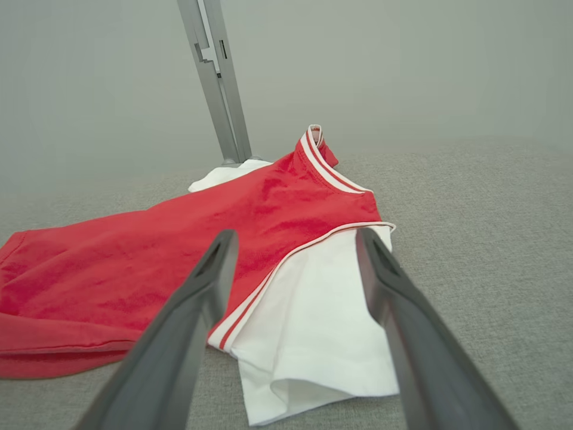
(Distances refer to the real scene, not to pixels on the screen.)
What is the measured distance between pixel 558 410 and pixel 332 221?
182mm

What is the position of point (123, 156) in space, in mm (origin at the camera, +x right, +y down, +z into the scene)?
(-417, -149, 744)

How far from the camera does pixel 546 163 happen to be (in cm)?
35.2

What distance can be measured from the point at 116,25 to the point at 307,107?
42.2 centimetres

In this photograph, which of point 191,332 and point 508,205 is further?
point 508,205

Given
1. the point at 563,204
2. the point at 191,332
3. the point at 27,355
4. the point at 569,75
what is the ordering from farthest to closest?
the point at 569,75 > the point at 563,204 > the point at 27,355 > the point at 191,332

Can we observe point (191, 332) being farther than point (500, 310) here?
No

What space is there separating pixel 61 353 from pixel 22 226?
260mm

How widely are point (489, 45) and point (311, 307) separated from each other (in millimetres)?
703

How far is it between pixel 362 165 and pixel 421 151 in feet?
0.303

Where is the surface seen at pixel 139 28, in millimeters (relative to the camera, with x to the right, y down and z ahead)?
(-293, -374, 575)

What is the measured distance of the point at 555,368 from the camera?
17.3 cm

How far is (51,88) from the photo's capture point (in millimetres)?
642

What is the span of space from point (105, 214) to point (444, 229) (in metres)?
0.380

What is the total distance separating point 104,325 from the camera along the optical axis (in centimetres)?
20.4

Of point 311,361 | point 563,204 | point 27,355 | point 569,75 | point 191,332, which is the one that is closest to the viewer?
point 191,332

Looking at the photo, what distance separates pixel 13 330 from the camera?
19.7 cm

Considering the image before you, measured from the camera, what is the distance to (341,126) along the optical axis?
0.696 m

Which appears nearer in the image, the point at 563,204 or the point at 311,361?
the point at 311,361

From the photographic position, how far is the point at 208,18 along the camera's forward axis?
569mm

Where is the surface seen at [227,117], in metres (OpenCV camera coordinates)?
(-0.139, -0.228, 0.688)

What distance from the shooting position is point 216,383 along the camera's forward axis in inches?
7.35

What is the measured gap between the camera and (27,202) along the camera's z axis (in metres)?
0.429
